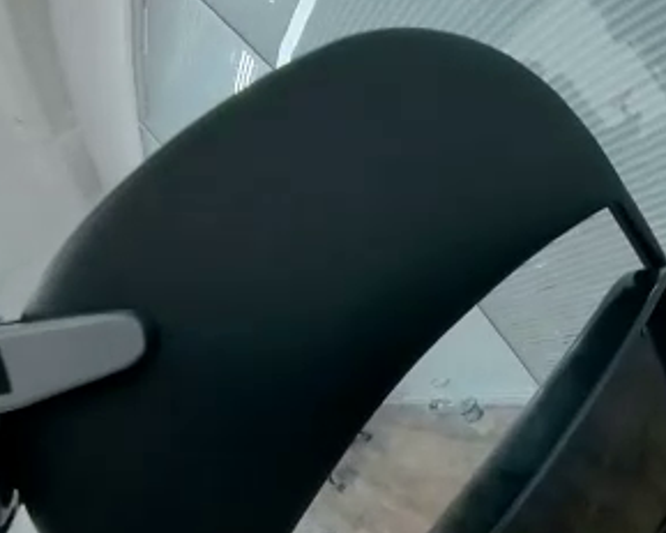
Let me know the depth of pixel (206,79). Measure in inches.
62.0 in.
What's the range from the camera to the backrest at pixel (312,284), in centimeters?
19.0 cm.
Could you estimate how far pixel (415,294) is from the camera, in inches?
7.8 in.
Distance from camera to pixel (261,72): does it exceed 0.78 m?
Yes.
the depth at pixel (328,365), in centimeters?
18.0 cm.
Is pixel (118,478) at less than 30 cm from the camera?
Yes.
